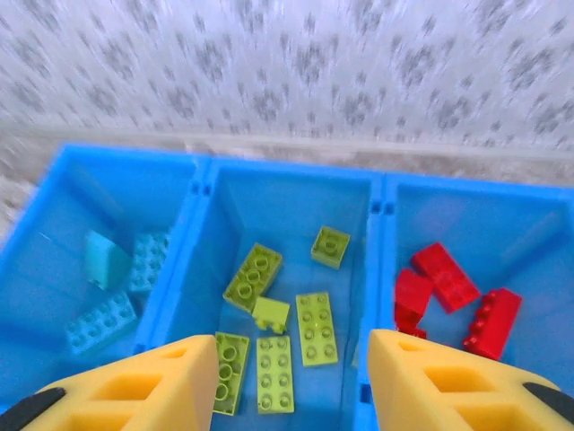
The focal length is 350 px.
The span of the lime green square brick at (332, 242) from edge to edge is 1.3 inches.
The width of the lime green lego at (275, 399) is 1.2 inches.
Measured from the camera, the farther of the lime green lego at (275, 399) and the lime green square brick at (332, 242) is the lime green square brick.
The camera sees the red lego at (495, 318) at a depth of 12.0 inches.
